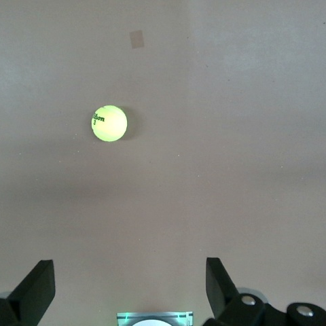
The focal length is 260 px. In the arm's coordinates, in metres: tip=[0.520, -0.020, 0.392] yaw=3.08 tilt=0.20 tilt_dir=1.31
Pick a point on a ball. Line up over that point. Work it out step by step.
Ball: at (109, 124)
Where the gripper would land: (150, 141)
Gap right in the image ≈ -0.073 m
Gap up in the image ≈ 0.046 m
Image right, in the arm's axes = (cos(yaw), sin(yaw)) = (cos(3.08), sin(3.08)) = (-0.998, 0.062)
Image up, in the arm's axes = (-sin(yaw), cos(yaw)) = (-0.062, -0.998)
Move = gap right · image right + gap up · image up = -0.073 · (-0.998, 0.062) + 0.046 · (-0.062, -0.998) = (0.070, -0.050) m
New position = tip + move = (0.520, -0.020) + (0.070, -0.050) = (0.590, -0.070) m
Distance to move = √(0.070² + (-0.050)²) = 0.086 m
Already lined up (within 0.02 m)? 0.086 ≥ 0.02, so no
